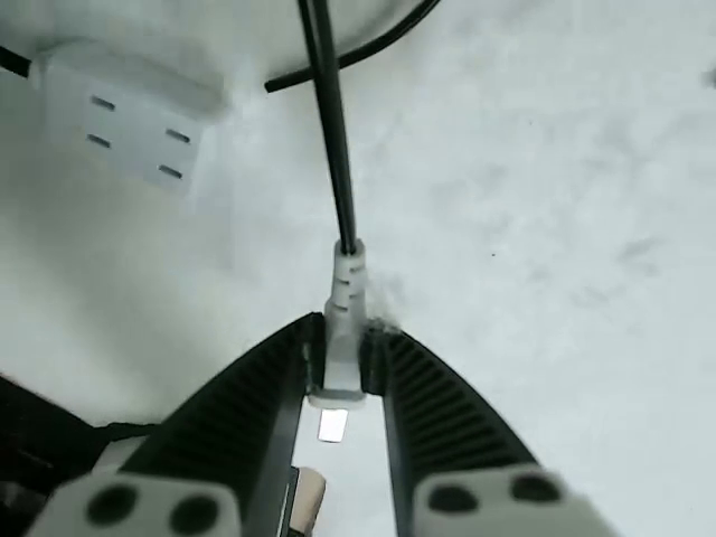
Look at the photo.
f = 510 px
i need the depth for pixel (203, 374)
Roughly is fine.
228mm.
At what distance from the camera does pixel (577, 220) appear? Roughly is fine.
165mm.
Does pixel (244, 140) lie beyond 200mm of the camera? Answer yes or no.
No.
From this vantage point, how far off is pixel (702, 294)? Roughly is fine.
176mm.
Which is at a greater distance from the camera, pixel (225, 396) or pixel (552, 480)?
Pixel (225, 396).
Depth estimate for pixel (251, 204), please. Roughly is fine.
175mm.
